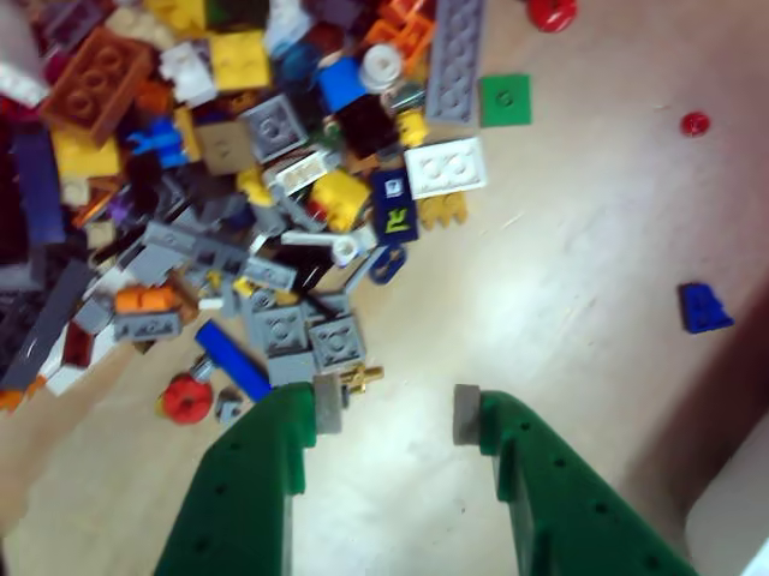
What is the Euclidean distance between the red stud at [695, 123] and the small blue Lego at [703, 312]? 65 mm
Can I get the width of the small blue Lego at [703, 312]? 14 mm
